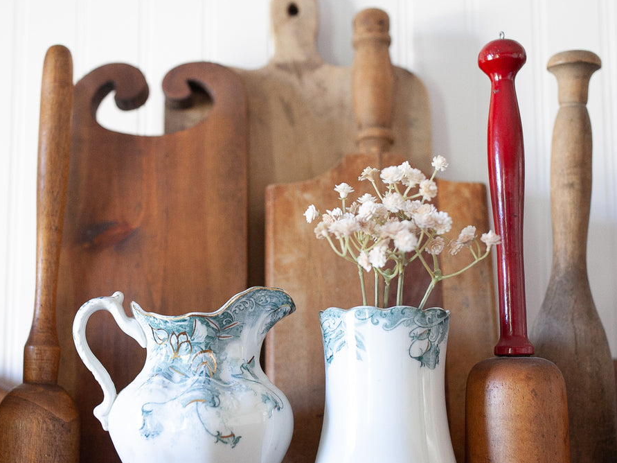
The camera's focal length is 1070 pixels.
Where along the depth axis is the white ceramic pitcher, counting from the camera? -> 640 mm.
What is the true length of the turned wooden handle at (50, 212), not its size in pixels? -> 233 mm.
Give me the range from the camera to the turned wooden handle at (50, 212). -> 743 mm.
Let me know the depth of the wooden cutting board at (305, 264). -> 762 mm.
